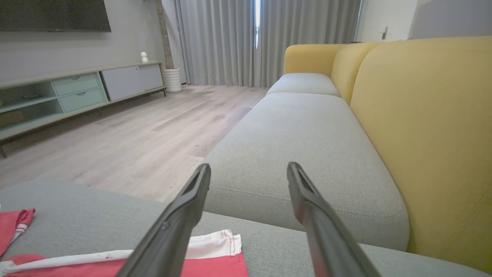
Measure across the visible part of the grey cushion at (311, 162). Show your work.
Physical size ≈ 51.6 cm
Endpoints: (218, 143), (391, 178)
Size in the image = √((391 - 218)² + (178 - 143)²) = 177 px
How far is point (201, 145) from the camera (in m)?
1.410
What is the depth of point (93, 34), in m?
2.038
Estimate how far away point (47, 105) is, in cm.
161.5
